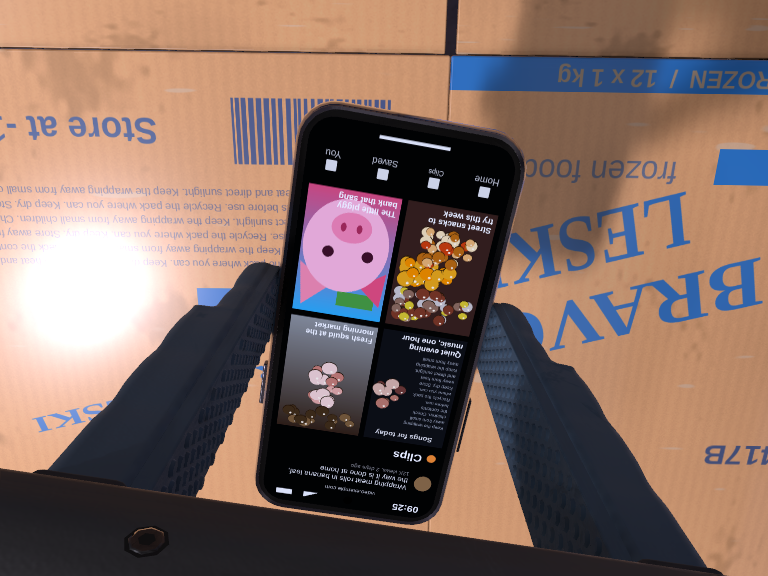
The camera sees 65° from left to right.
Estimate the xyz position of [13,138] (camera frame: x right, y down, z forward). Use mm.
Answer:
(-210, -85, 340)

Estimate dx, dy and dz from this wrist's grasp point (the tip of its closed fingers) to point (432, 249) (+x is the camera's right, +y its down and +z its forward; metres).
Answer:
(0.017, -0.022, -0.016)

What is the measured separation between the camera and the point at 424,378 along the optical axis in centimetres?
20.8

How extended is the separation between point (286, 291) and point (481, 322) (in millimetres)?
66

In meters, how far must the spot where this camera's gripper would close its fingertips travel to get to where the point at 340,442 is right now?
0.049

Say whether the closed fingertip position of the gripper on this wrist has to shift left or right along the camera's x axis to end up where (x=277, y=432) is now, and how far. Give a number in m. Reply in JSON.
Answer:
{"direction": "left", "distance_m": 0.037}

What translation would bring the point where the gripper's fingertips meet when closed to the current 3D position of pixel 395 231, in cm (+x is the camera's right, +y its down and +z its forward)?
(0.5, -2.8, -1.8)

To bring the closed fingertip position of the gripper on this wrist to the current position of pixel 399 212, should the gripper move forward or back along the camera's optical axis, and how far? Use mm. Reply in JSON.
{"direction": "back", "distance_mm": 20}

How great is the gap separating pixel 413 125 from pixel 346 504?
0.458 feet

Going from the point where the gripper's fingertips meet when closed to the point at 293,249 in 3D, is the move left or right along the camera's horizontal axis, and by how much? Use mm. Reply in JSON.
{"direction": "left", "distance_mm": 28}

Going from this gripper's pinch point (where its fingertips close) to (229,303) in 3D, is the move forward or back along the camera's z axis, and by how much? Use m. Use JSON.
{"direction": "back", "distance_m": 0.046}

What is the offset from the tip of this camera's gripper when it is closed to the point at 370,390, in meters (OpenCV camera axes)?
(-0.004, 0.026, 0.001)

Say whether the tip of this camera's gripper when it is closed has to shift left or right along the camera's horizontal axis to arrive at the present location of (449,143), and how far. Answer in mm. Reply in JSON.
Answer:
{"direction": "right", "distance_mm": 21}

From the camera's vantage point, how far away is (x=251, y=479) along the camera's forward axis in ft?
1.359

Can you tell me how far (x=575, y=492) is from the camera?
112mm

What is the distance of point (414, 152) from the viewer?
0.182 metres

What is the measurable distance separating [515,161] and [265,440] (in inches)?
5.09

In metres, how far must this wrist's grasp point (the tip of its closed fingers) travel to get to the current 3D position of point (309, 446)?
0.055

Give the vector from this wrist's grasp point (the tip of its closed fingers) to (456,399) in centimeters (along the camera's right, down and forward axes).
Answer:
(2.6, 3.0, 0.2)

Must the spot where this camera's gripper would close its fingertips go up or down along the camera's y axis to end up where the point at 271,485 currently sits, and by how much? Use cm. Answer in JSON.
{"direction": "down", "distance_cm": 6.4}
